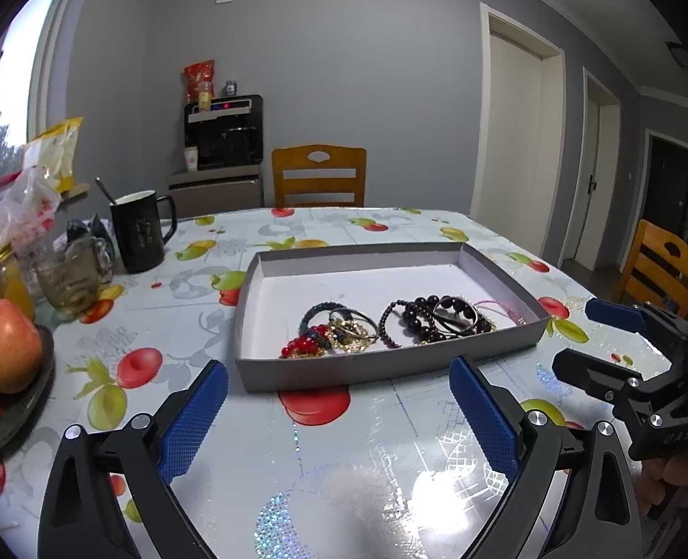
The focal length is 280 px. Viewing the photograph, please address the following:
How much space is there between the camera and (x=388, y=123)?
1.327 metres

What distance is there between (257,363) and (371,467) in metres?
0.102

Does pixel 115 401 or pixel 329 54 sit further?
pixel 329 54

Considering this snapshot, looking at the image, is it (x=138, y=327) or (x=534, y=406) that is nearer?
(x=534, y=406)

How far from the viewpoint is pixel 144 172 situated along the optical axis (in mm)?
1157

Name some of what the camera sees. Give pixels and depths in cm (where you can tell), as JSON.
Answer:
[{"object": "black mug", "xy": [139, 237], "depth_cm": 33.4}, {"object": "wooden chair", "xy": [319, 176], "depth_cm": 123.2}, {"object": "red bead bracelet", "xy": [301, 344]}, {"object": "glass cup", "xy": [72, 279]}, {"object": "apple", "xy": [7, 342]}, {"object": "shallow grey tray", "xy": [362, 373], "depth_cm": 20.0}]

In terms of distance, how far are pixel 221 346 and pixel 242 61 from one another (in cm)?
143.8

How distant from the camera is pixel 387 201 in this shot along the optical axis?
153.6cm

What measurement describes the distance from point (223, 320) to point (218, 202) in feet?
2.948

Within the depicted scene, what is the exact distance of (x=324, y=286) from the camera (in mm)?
334

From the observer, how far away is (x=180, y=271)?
36.3 centimetres

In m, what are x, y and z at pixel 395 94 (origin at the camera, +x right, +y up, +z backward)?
(0.279, 0.987, -1.251)

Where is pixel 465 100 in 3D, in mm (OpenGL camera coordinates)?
(728, 1071, -1314)

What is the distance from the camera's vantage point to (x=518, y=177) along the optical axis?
174.1 centimetres

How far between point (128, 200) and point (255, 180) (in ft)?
2.420

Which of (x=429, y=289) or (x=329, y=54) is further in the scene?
(x=329, y=54)

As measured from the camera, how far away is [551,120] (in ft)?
4.956

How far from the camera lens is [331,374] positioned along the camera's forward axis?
0.194 meters
